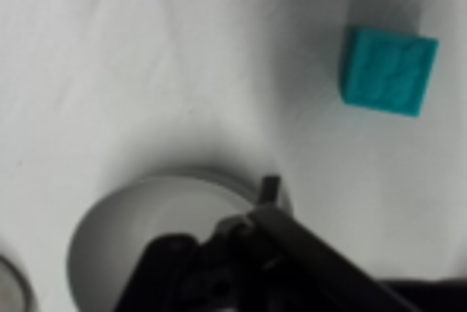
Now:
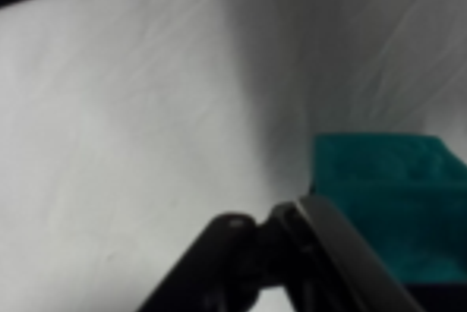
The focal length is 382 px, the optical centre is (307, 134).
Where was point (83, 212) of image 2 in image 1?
[176, 77]
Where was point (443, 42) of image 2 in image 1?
out of view
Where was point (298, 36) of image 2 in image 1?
out of view
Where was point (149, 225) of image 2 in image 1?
[222, 90]
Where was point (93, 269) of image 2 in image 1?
[176, 119]
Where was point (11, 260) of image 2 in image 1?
[117, 108]
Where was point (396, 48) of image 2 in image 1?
out of view
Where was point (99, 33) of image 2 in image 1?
out of view
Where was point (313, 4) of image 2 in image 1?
out of view
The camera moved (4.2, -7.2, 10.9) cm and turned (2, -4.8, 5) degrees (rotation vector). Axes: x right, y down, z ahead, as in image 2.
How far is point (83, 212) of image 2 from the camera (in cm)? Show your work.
In image 1: (176, 77)
Lens distortion: small
Corrected for the turn = (176, 77) rotated by (-2, 4.8, -5) degrees = (208, 102)
Disparity in x = 208 - 83 = 125 px
Pixels from centre = 208 - 307 = -99 px
Depth = (focal length × move right - pixels from centre × move ahead) / disparity = (382 × 4.2 - (-99) × 10.9) / 125 = (1604.4 - (-1079.1)) / 125 = 2683.5 / 125 = 21.5 cm
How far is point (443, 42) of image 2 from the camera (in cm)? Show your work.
In image 1: out of view, so can't triangulate
Depth by eye ≈ 18.2 cm
